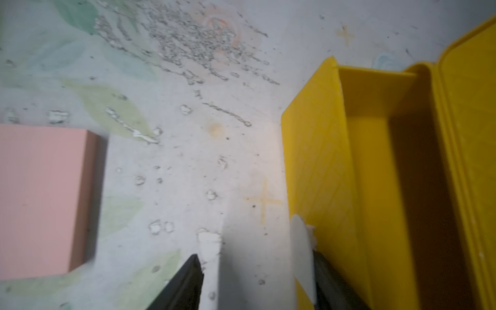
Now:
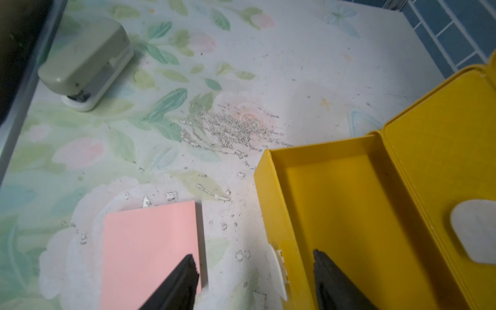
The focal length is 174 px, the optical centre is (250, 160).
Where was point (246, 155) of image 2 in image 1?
[201, 81]
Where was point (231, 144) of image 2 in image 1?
[179, 59]
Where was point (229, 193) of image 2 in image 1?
[158, 132]
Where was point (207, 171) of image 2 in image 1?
[129, 92]
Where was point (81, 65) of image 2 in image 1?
out of view
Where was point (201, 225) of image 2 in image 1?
[102, 171]
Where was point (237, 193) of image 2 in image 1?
[173, 135]
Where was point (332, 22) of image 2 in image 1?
out of view
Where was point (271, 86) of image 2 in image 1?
out of view
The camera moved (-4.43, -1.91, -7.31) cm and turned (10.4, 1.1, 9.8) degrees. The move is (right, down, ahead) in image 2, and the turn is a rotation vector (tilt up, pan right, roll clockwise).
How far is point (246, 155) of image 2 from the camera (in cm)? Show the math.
Same point in image 1: (201, 81)
Lens distortion: small, but non-square pixels can throw off triangulation
Depth ≈ 21.8 cm
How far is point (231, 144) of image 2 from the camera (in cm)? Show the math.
Same point in image 1: (179, 59)
Lens distortion: small, but non-square pixels can throw off triangulation
Depth ≈ 21.9 cm
